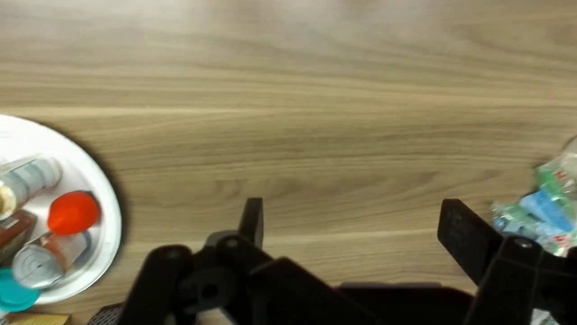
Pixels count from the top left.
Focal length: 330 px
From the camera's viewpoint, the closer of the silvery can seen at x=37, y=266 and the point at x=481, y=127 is the silvery can seen at x=37, y=266.
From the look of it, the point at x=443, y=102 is 14.7 inches from the camera.
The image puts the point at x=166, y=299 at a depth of 3.4 inches.
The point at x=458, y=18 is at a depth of 13.5 inches.
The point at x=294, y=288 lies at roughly 3.4 inches from the camera.
